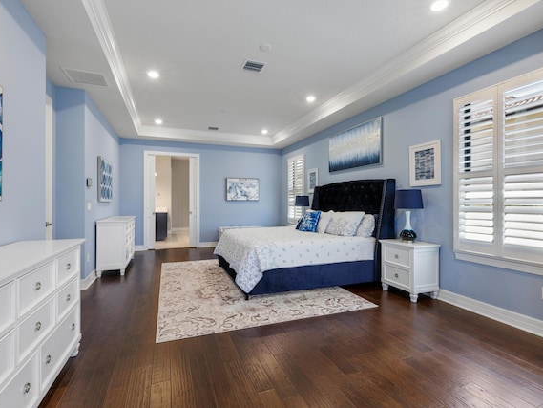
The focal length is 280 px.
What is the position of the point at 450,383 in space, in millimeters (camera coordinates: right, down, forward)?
(1184, 1182, 1836)

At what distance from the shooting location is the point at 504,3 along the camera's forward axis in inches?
92.6

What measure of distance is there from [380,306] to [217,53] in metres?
3.52

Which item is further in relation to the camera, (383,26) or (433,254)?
(433,254)

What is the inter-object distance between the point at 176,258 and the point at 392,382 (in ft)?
16.1

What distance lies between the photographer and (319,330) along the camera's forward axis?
2.63 metres

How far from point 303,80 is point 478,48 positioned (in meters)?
2.08

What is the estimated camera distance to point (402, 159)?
400cm

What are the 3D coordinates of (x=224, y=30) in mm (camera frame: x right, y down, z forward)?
(-482, -1799, 2917)

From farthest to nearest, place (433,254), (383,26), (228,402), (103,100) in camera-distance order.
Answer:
(103,100), (433,254), (383,26), (228,402)

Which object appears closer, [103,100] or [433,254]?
[433,254]

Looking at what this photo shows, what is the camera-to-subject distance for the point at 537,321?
2.49m

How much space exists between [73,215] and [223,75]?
278 cm

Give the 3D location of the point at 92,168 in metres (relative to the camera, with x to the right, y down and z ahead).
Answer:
(-2.66, -0.53, 4.21)

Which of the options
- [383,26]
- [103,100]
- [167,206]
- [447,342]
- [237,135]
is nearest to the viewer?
[447,342]

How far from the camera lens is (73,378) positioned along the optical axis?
6.23ft

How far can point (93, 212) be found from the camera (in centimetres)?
431

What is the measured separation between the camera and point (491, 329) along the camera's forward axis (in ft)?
8.56

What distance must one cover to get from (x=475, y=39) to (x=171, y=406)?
3.88 metres

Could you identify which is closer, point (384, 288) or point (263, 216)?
point (384, 288)

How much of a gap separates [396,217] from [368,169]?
38.5 inches

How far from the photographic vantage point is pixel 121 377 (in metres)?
1.91

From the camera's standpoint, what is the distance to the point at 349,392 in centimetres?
176
